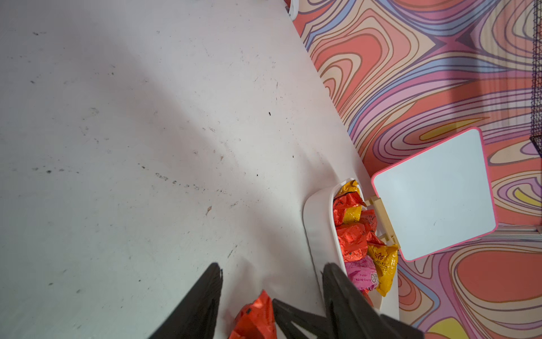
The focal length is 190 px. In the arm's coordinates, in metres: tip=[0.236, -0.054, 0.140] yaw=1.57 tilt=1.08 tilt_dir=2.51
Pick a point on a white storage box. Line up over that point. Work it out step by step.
White storage box: pixel (319, 228)
Spot straight below the gripper: (169, 256)
Gap right in the image ≈ 0.217 m
Gap up in the image ≈ 0.027 m
Image right, in the arm's axes = (cos(yaw), sin(yaw)) = (cos(1.57), sin(1.57)) = (0.001, 1.000)
Image up, in the arm's axes = (-sin(yaw), cos(yaw)) = (-1.000, 0.001)
Move = gap right × image right + gap up × image up = 0.217 × (0.001, 1.000) + 0.027 × (-1.000, 0.001) = (-0.027, 0.217) m
Goal = tip + move = (0.236, -0.054) + (-0.027, 0.217) = (0.209, 0.163) m
Length of the move = √((-0.027)² + 0.217²) = 0.219 m
Already lined up (within 0.02 m)? 0.219 ≥ 0.02, so no
